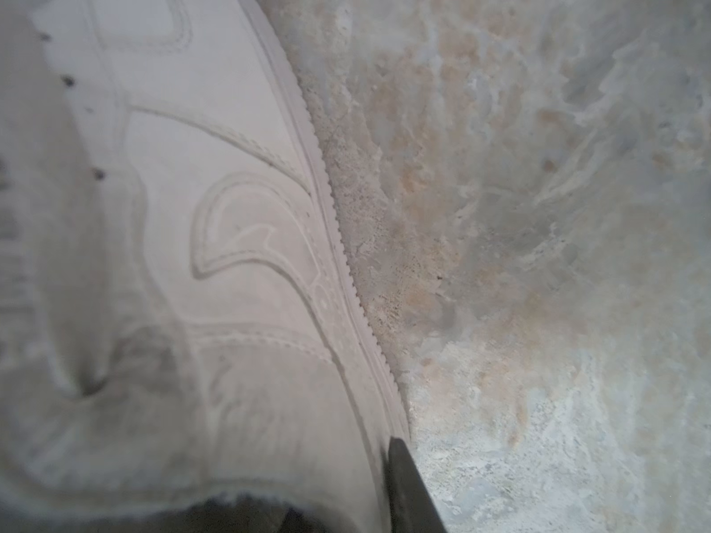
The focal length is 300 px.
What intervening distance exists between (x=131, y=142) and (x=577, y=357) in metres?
0.177

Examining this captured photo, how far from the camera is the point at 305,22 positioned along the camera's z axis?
0.133 m

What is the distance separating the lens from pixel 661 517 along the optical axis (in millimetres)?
135

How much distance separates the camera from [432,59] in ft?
0.420

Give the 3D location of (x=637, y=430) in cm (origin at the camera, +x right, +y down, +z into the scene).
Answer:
(13.1, 7.1, 13.3)

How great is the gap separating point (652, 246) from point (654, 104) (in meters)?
0.052

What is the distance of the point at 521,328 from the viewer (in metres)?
0.135

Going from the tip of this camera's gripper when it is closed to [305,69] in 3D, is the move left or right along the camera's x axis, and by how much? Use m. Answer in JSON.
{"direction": "left", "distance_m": 0.024}

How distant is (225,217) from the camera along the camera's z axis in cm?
8.0

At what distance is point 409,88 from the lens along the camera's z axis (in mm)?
131

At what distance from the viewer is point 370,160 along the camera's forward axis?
0.136 m

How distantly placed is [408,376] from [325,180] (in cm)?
9.6

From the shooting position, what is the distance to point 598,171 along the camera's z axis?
0.405 ft

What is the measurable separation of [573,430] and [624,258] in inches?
3.05

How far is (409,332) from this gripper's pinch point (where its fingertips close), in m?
0.062

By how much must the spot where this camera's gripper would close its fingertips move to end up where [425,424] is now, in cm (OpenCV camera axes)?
(3.3, 1.9, 5.5)

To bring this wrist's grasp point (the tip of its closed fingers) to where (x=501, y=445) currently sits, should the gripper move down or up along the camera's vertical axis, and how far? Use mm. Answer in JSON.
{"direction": "down", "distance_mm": 27}

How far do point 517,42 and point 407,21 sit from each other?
45 mm

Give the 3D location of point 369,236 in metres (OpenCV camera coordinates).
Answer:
(0.007, -0.012, 0.141)

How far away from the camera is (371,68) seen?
13.2cm

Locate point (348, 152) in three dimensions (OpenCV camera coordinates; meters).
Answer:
(-0.003, -0.047, 0.137)

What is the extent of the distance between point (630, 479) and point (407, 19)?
219 millimetres
